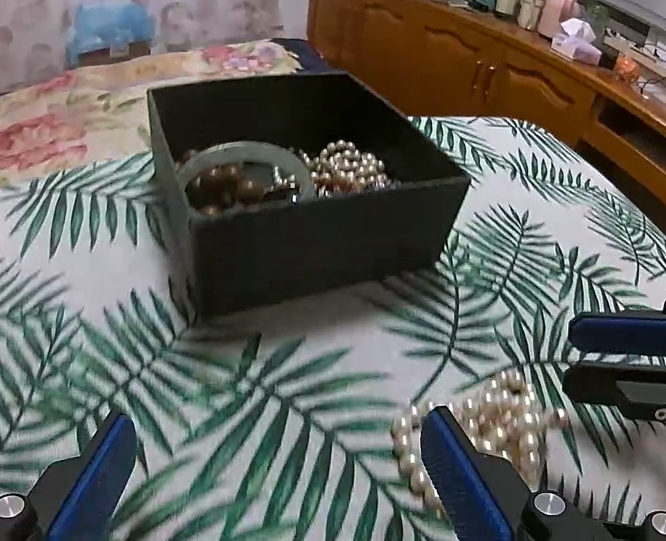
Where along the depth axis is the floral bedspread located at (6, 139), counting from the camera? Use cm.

80.1 cm

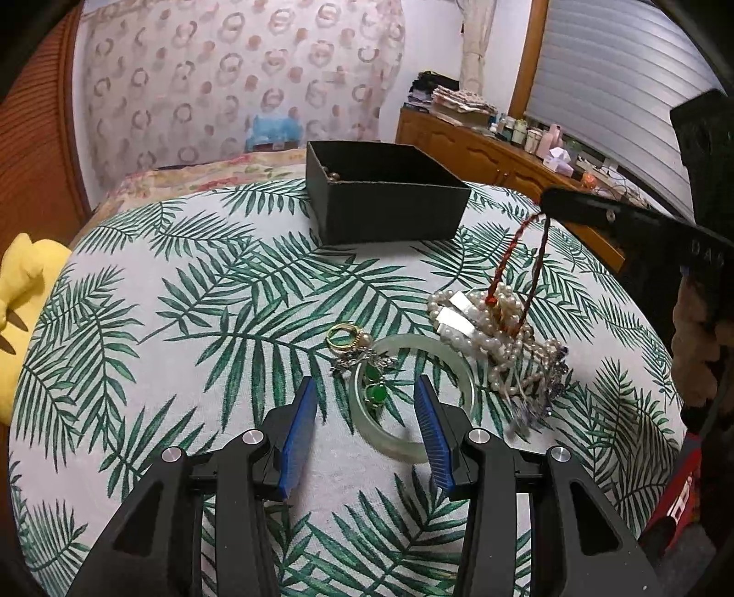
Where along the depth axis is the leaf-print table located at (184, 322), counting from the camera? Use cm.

15.5 cm

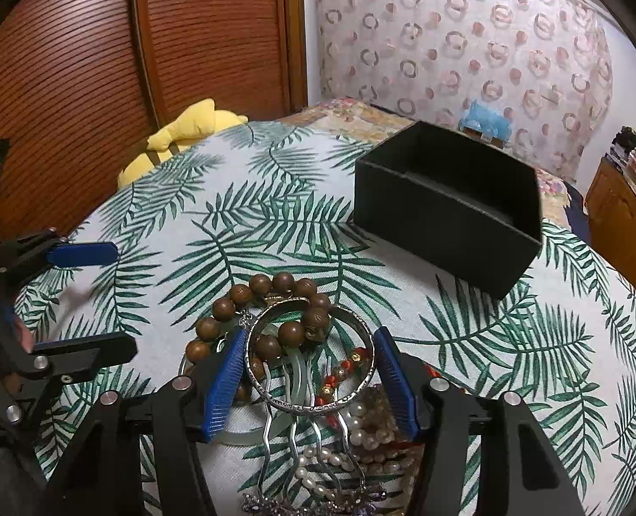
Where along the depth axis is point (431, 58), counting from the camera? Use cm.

133.9 cm

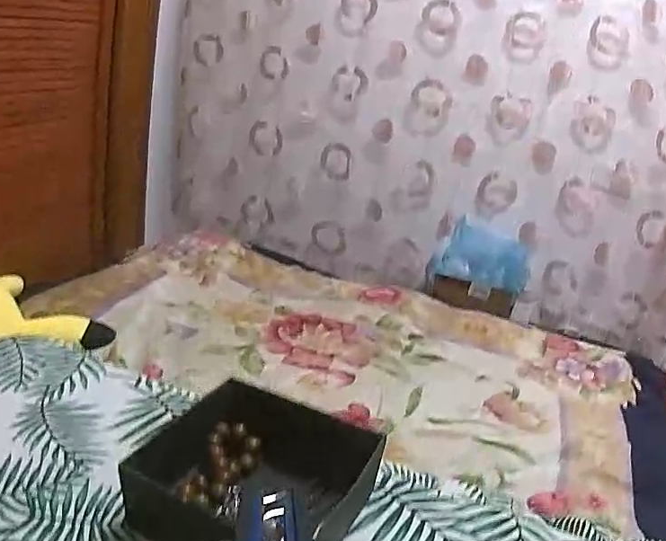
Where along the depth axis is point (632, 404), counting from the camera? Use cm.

116.9 cm

